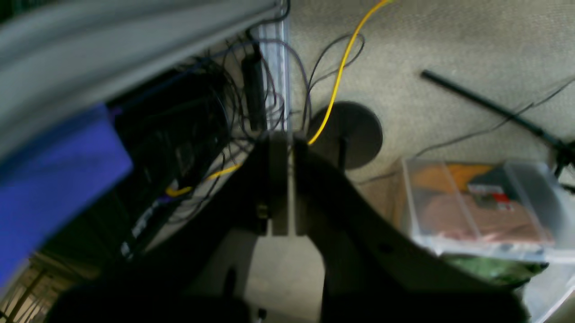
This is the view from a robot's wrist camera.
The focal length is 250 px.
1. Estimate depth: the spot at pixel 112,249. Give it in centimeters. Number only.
43.6
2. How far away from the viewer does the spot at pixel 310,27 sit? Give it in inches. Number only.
22.2
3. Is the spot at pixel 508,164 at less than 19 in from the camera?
nope
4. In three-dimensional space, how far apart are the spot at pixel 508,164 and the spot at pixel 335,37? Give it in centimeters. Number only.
56.9
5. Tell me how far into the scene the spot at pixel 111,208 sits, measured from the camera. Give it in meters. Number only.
0.424
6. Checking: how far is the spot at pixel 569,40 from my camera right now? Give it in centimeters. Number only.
48.0
